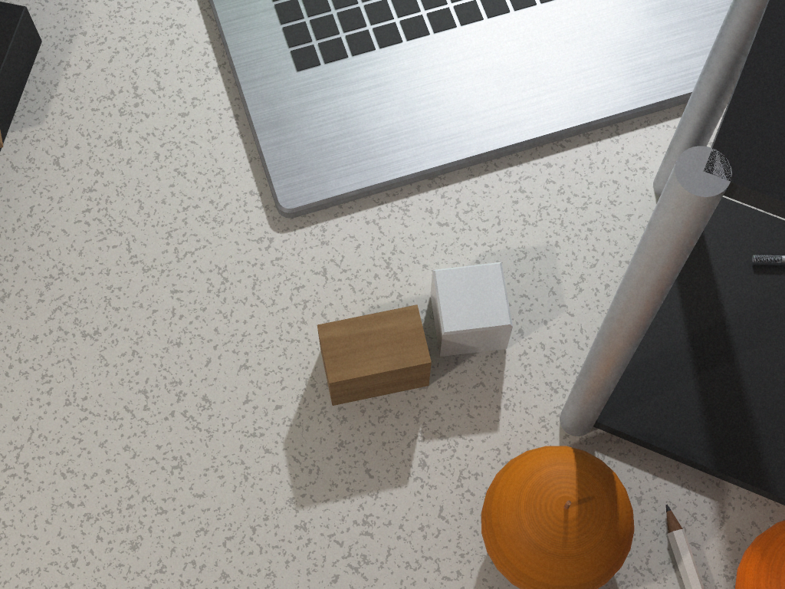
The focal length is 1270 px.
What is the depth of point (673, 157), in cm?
77.2
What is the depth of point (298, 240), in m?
0.805
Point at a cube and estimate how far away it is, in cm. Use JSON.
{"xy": [471, 309], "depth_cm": 74.4}
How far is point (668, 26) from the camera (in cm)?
85.1
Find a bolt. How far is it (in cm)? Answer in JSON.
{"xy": [768, 258], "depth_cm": 78.3}
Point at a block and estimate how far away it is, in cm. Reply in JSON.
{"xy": [375, 354], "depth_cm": 73.0}
